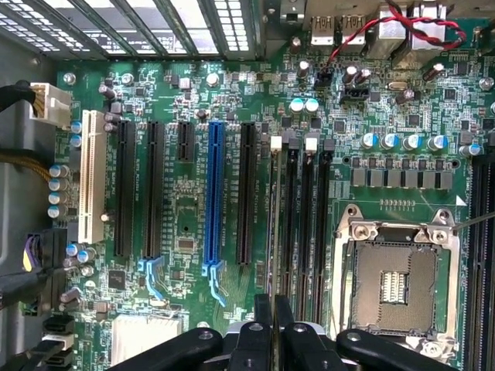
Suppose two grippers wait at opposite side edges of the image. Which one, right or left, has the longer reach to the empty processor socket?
left
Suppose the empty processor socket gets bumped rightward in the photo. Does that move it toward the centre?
no
